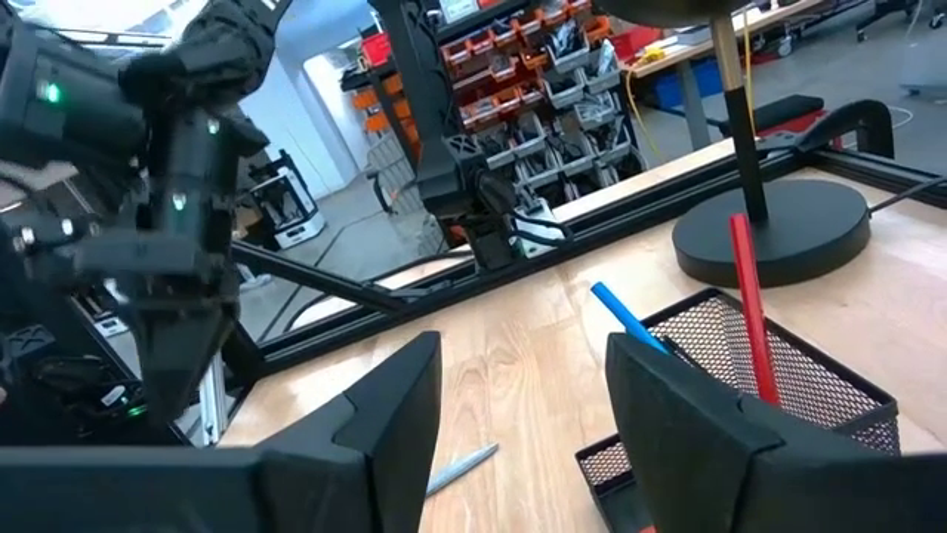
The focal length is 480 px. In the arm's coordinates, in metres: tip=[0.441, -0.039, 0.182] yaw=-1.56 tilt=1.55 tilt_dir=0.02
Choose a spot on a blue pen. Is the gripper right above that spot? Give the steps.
Blue pen: pixel (610, 296)
Spot straight below the gripper: below the image
Offset right in the image ≈ 0.034 m
Offset up in the image ≈ 0.123 m
Image right, in the arm's axes = (cos(yaw), sin(yaw)) = (cos(-1.56), sin(-1.56)) = (0.011, -1.000)
Image up, in the arm's axes = (-sin(yaw), cos(yaw)) = (1.000, 0.011)
Move = offset right · image right + offset up · image up = 0.034 · (0.011, -1.000) + 0.123 · (1.000, 0.011) = (0.123, -0.033) m
New position = tip + move = (0.441, -0.039) + (0.123, -0.033) = (0.564, -0.072) m
Length of the move = √(0.123² + (-0.033)²) = 0.127 m
Lined up (within 0.02 m)? 0.127 ≥ 0.02, so no
